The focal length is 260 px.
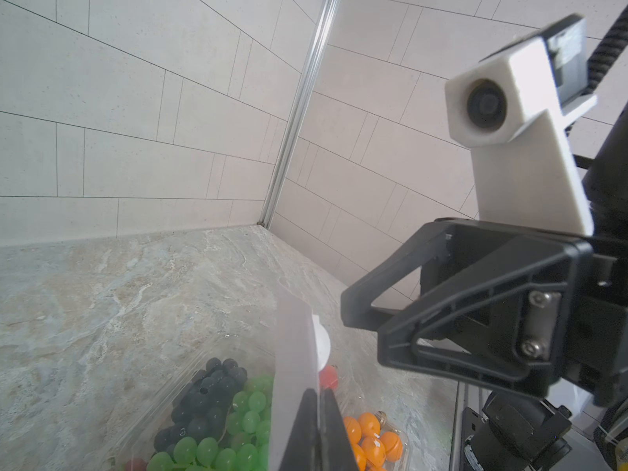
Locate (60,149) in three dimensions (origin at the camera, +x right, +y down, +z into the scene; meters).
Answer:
(-0.430, -0.137, 0.460)

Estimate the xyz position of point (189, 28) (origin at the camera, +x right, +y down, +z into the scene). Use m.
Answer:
(-0.232, -0.362, 0.511)

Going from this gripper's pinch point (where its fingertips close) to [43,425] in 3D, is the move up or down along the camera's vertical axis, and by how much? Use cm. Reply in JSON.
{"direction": "down", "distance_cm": 11.6}

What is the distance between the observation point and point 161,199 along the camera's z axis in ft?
2.045

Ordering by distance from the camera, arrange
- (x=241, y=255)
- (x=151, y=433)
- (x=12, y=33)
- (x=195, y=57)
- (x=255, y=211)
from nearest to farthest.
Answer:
(x=151, y=433) → (x=12, y=33) → (x=195, y=57) → (x=241, y=255) → (x=255, y=211)

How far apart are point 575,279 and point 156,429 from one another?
37.2 centimetres

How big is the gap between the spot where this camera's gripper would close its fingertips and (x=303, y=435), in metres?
0.026

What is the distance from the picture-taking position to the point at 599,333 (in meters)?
0.103

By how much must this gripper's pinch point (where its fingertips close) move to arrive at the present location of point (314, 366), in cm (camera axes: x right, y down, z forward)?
(-0.2, -1.5, -0.9)

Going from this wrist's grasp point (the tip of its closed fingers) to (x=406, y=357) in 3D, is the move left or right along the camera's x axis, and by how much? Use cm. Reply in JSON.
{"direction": "right", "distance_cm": 4.0}

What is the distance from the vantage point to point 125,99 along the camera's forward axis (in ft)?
1.606

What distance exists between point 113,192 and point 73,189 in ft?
0.202

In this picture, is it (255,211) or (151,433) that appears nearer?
(151,433)

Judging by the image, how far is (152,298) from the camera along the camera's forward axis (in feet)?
1.418

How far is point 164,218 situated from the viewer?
648mm

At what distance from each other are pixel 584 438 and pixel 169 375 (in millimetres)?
791

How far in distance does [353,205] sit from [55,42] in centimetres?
63.7

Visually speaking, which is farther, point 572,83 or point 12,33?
point 12,33

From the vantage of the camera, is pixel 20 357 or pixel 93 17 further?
pixel 93 17

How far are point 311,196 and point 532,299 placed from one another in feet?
2.436

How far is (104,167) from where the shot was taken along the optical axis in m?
0.516

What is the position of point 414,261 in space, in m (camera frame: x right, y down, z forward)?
(0.053, 0.013, 0.136)

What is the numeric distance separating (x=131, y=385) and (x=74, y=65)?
45.6 cm

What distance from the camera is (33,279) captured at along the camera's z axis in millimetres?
384

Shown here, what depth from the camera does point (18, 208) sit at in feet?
1.475

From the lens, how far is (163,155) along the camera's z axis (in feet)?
1.910

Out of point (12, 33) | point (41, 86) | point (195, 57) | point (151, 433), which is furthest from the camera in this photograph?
point (195, 57)
